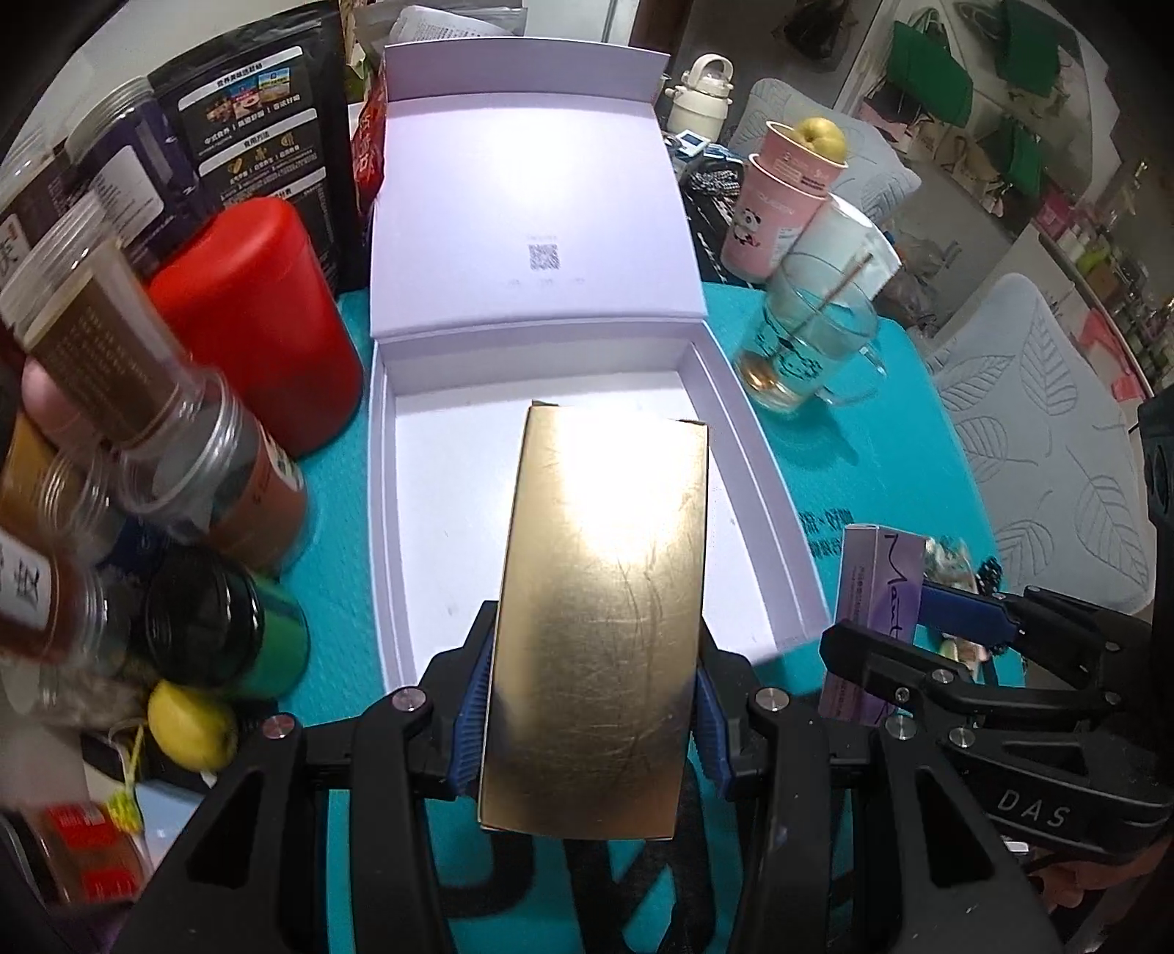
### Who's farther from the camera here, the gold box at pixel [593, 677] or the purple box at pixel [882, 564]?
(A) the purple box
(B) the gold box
A

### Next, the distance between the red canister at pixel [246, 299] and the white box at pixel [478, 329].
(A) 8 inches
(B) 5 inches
B

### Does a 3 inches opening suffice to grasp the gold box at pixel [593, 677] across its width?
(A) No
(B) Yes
B

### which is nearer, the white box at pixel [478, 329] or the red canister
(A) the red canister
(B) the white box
A

